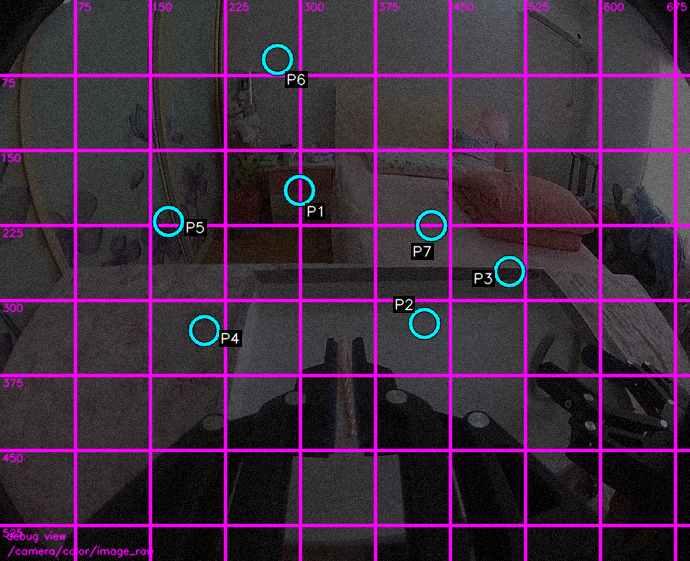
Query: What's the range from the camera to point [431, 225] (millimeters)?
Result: 1043
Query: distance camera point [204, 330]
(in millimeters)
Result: 212
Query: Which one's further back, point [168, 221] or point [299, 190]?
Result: point [299, 190]
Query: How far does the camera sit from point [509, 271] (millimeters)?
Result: 252
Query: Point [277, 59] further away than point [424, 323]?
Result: yes
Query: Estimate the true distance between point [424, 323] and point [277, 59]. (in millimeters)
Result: 2070
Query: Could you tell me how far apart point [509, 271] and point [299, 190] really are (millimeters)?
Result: 1644
